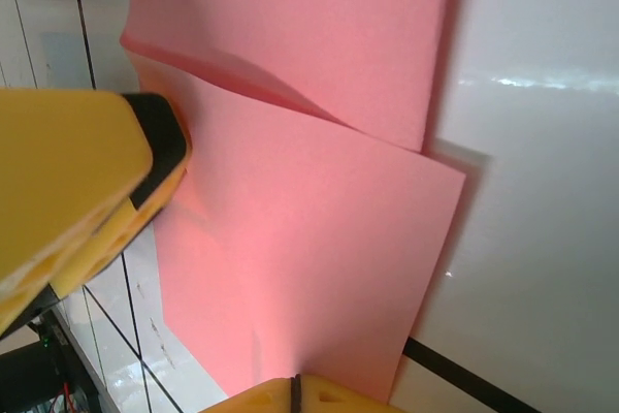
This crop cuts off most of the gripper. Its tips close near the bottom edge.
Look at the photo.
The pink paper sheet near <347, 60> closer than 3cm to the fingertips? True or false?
false

